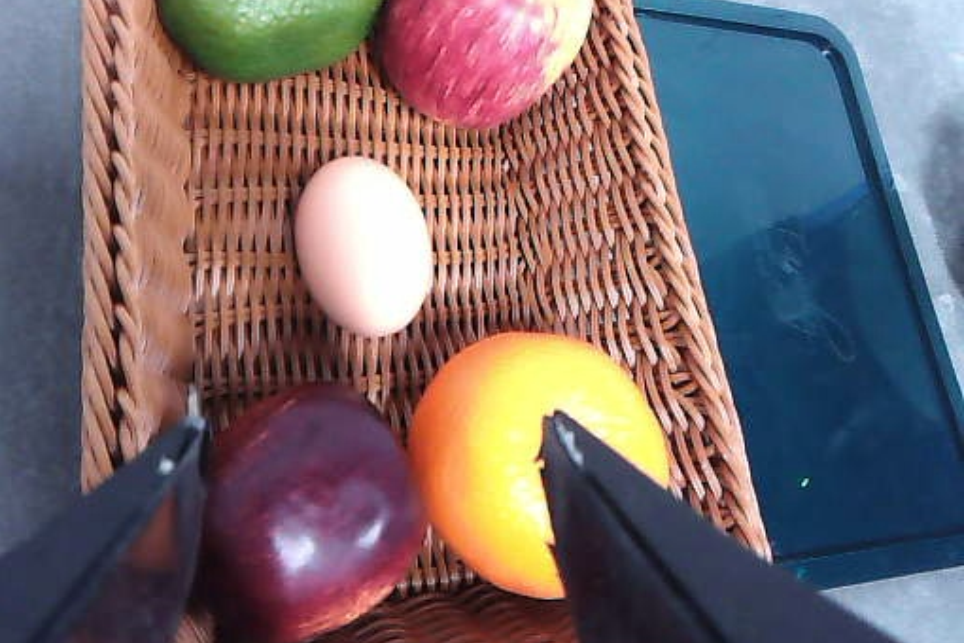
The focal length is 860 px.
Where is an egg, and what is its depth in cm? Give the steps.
Pixel: (363, 244)
Endpoints: (344, 158), (383, 335)
Span in pixels = sqrt((383 - 344)**2 + (335 - 158)**2) = 181 px
Actual span ~ 5.9 cm
Distance = focal length * actual span / span in pixels = 860 * 5.9 / 181 = 28.0 cm
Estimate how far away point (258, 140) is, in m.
0.309
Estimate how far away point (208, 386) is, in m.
0.272
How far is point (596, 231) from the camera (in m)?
0.314
